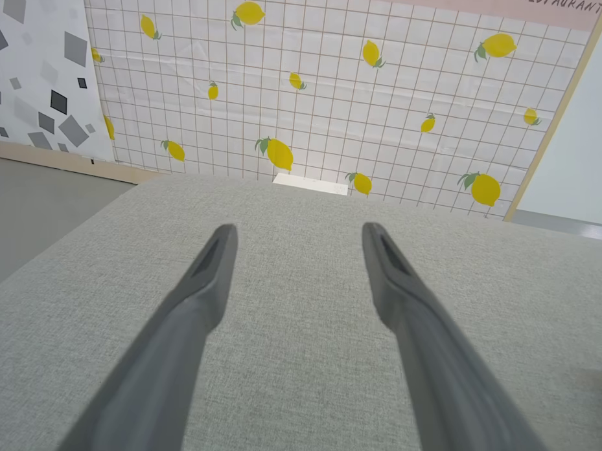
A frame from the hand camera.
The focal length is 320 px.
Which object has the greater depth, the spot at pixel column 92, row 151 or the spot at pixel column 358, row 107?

Looking at the spot at pixel column 92, row 151 and the spot at pixel column 358, row 107, the one further back is the spot at pixel column 92, row 151.

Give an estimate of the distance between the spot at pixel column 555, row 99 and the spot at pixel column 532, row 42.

The estimated distance from the spot at pixel column 532, row 42 to the spot at pixel column 555, row 99 is 15.1 centimeters.

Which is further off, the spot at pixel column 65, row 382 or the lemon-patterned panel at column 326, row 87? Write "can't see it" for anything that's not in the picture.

Of the spot at pixel column 65, row 382 and the lemon-patterned panel at column 326, row 87, the camera is farther from the lemon-patterned panel at column 326, row 87.

